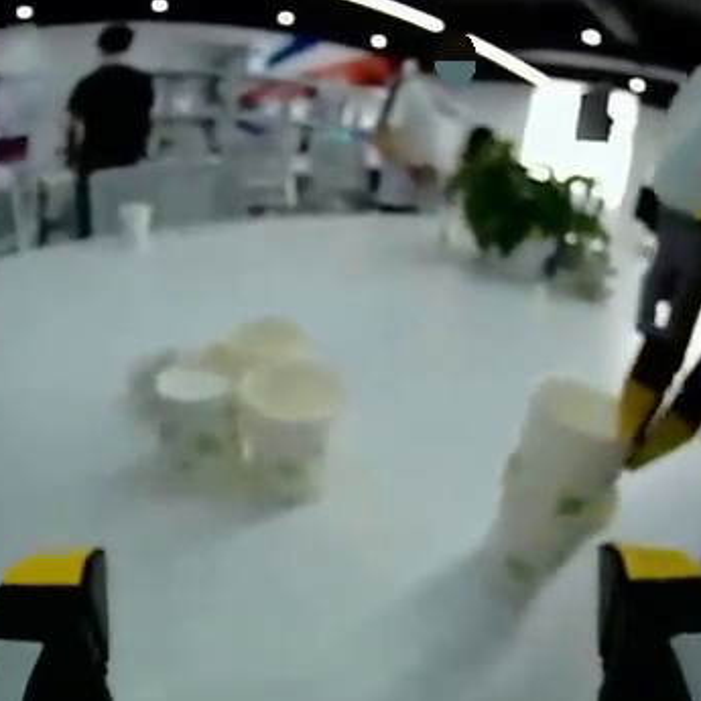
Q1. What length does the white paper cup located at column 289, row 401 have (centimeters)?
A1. 10.0

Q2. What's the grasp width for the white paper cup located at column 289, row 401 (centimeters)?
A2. 5.7

